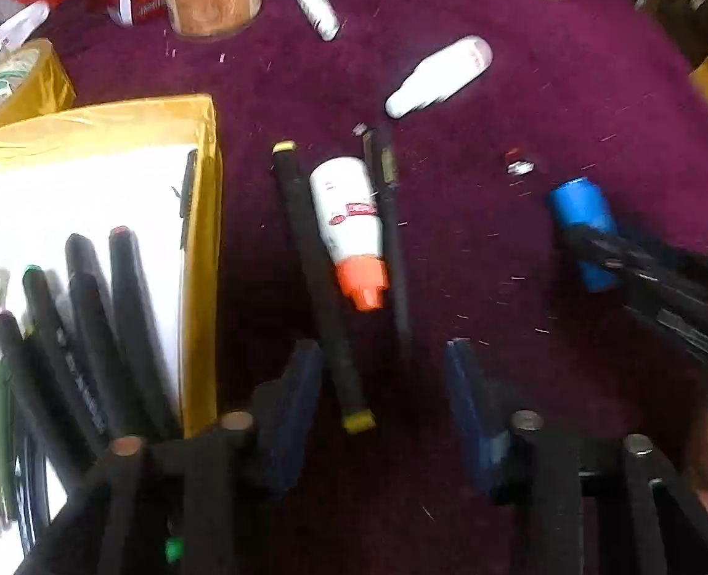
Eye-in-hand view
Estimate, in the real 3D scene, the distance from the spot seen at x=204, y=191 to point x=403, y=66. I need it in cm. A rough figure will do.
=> 18 cm
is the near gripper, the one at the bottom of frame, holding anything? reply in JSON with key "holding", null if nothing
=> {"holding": null}
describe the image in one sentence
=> A wrist view of open black gripper fingers over a dark purple surface with pens and small white bottles, a yellow-edged box of dark markers on the left, and another black gripper by a blue object on the right.
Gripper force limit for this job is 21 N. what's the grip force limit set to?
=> The gripper force limit is 21 N.
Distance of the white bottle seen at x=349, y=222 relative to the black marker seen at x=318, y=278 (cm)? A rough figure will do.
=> 3 cm
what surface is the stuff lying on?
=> A dark purple or maroon cloth-like surface with small bits of debris on it.
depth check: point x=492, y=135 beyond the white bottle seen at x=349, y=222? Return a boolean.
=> True
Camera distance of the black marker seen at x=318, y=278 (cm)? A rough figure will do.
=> 17 cm
